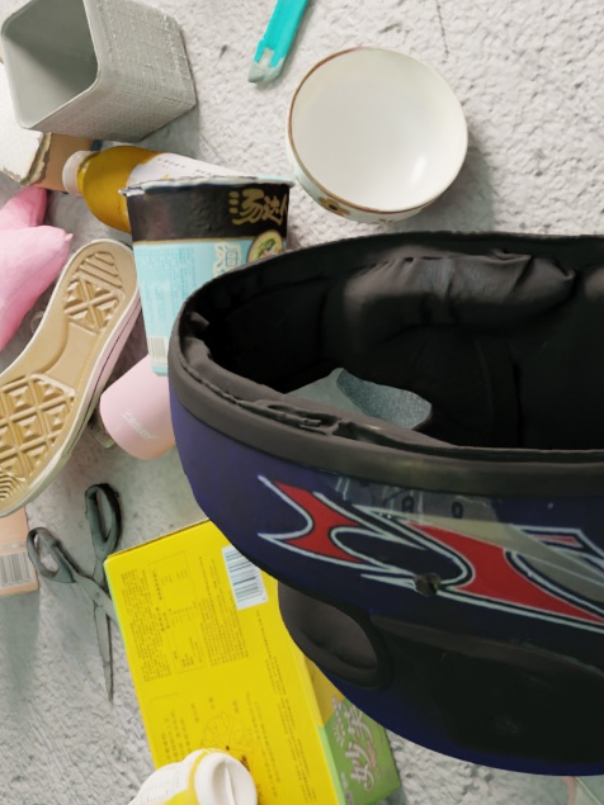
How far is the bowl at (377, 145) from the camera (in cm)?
74.0
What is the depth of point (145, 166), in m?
0.82
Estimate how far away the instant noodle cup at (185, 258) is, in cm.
72.9
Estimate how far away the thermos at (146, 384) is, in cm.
82.7
